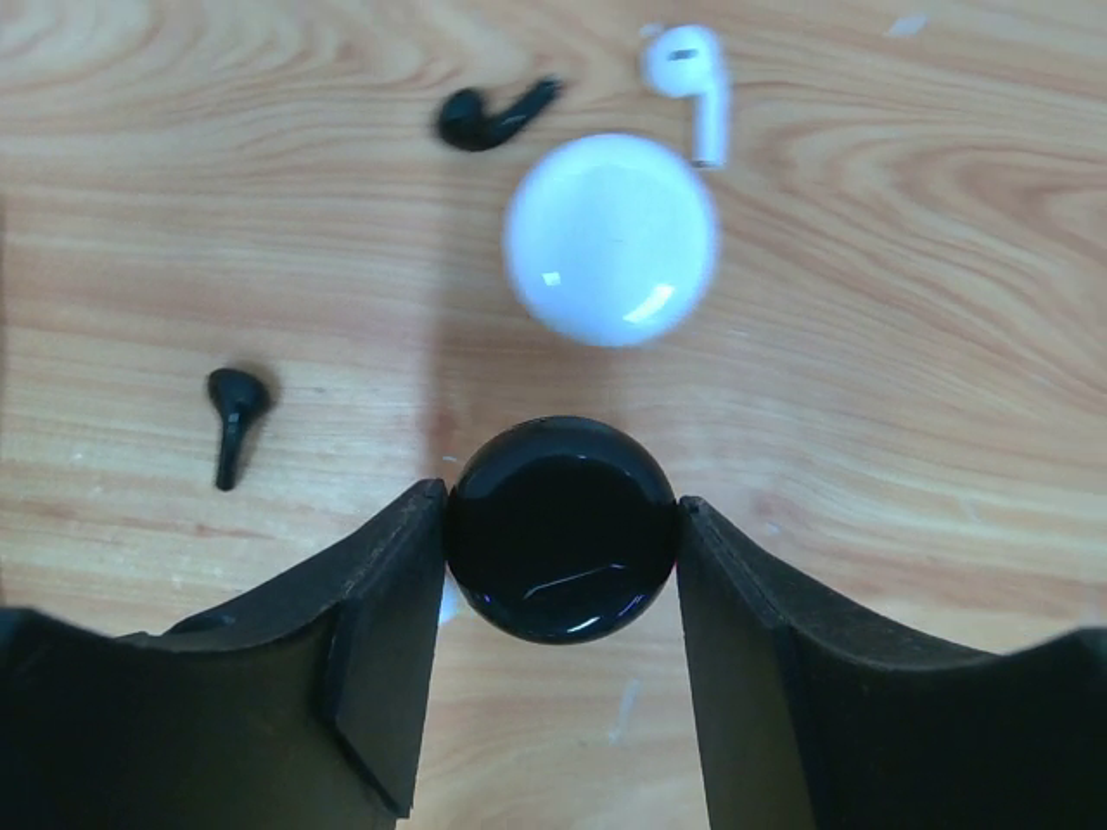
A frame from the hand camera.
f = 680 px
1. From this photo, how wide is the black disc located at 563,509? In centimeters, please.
approximately 4.5 cm
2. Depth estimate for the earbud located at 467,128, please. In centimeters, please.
approximately 15.7 cm
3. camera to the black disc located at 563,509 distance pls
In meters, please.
approximately 0.132 m
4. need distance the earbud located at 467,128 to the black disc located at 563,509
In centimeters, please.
approximately 9.2 cm
